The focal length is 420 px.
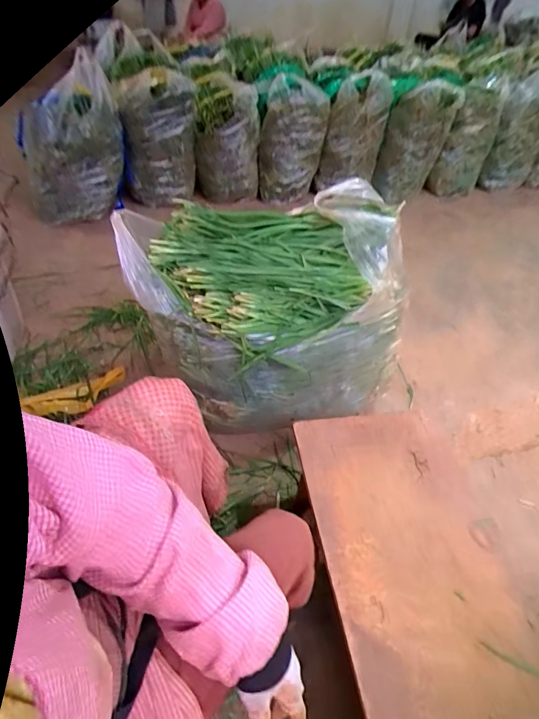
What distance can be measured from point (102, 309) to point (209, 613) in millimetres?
1155

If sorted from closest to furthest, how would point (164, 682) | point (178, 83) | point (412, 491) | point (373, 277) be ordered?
1. point (164, 682)
2. point (412, 491)
3. point (373, 277)
4. point (178, 83)

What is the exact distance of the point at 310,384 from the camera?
0.91 m

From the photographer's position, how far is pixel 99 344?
4.143 ft

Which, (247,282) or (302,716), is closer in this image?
(302,716)

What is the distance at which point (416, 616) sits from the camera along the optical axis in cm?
56.7

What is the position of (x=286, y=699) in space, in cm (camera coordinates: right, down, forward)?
(1.7, 33.8, 41.7)

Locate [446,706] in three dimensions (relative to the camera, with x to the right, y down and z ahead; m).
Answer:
(0.209, 0.412, 0.498)

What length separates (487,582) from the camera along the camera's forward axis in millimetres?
606

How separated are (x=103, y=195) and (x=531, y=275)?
173.6 centimetres

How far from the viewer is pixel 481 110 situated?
1830 mm

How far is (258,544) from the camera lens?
0.50m

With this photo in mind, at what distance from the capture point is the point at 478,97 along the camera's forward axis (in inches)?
72.60

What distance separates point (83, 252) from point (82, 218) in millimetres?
212

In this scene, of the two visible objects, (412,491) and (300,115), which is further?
(300,115)

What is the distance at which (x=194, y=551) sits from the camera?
1.343 ft

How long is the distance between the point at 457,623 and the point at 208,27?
103.99 inches

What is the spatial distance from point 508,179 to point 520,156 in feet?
0.36

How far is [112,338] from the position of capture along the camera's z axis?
1.31 meters

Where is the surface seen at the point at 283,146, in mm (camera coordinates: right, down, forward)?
(59, -889, 1752)

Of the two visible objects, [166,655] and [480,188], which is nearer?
[166,655]

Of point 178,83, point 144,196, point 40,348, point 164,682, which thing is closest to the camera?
point 164,682

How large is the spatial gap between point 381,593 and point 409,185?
1900 millimetres
